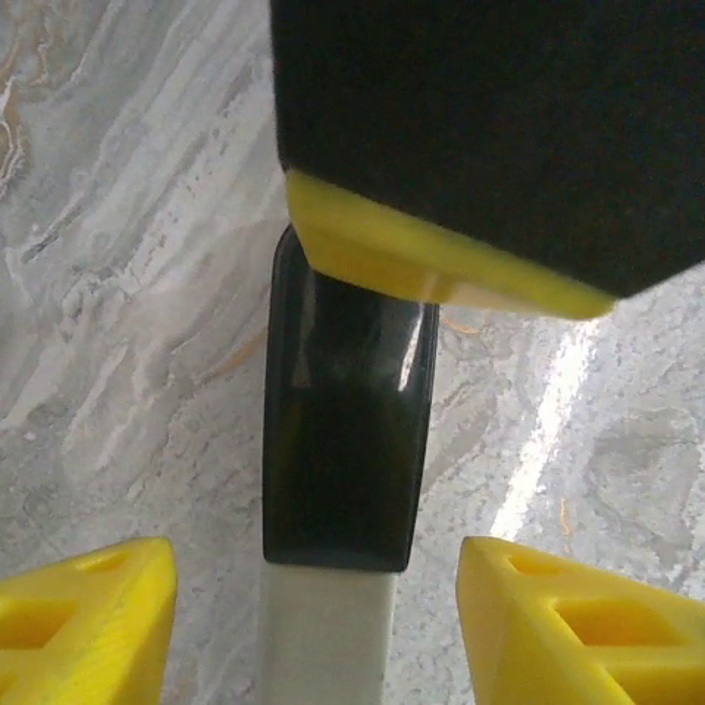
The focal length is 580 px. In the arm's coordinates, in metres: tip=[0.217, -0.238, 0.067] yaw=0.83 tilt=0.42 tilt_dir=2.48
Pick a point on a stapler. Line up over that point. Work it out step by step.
Stapler: at (345, 441)
Spot straight below the gripper: (320, 526)
Error right in the picture ≈ 0.005 m
Error up in the picture ≈ 0.018 m
Picture right, in the arm's axes = (cos(yaw), sin(yaw)) = (cos(0.83), sin(0.83)) = (0.675, 0.738)
Picture up, in the arm's axes = (-sin(yaw), cos(yaw)) = (-0.738, 0.675)
Move = error right × picture right + error up × picture up = 0.005 × (0.675, 0.738) + 0.018 × (-0.738, 0.675) = (-0.010, 0.016) m
New position = tip + move = (0.217, -0.238) + (-0.010, 0.016) = (0.207, -0.222) m
Distance to move = √((-0.010)² + 0.016²) = 0.019 m
Lined up to begin with (within 0.02 m)? 0.019 < 0.02, so yes
